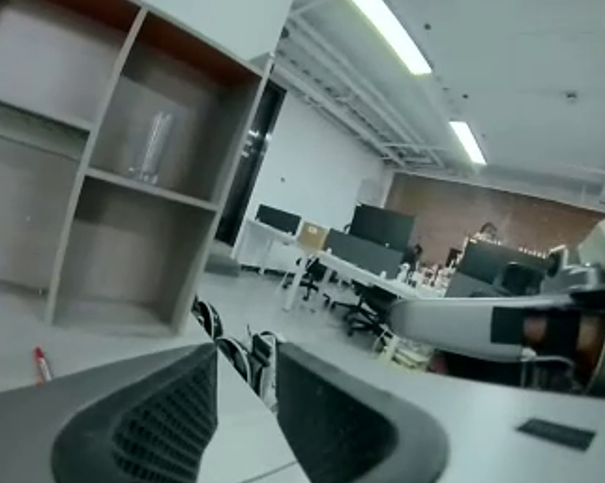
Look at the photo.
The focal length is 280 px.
Operator: Pixel (85, 42) or pixel (309, 17): which one is farther away from the camera? Reply in plain English.
Robot: Seen from the camera, of pixel (85, 42) and pixel (309, 17) the further one is pixel (309, 17).
Operator: Pixel (152, 255) or pixel (147, 57): which one is farther away from the camera? Reply in plain English.
Robot: Seen from the camera, of pixel (152, 255) and pixel (147, 57) the further one is pixel (152, 255).
Operator: Pixel (484, 191) or pixel (321, 103): which one is farther away from the camera? Reply in plain English.
Robot: Seen from the camera, of pixel (484, 191) and pixel (321, 103) the further one is pixel (484, 191).
Operator: From this vantage point, how far off is pixel (167, 229)? [centimetres] Reply in plain English.
Robot: From where the picture was taken, pixel (167, 229) is about 57.0 cm away.
